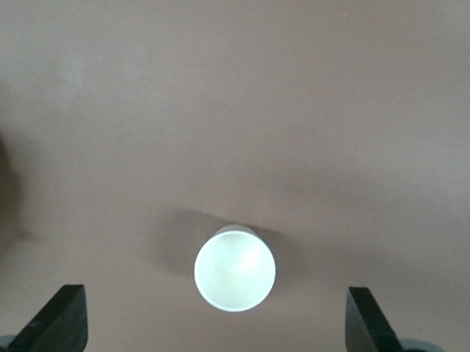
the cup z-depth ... 42 cm
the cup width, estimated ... 8 cm
